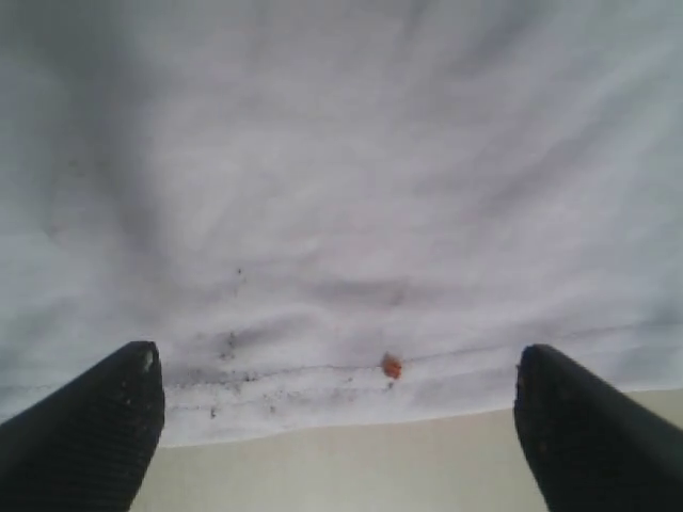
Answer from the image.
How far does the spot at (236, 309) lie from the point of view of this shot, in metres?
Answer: 0.147 meters
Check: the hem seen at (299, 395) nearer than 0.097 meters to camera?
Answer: nope
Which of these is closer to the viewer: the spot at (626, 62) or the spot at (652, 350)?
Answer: the spot at (626, 62)
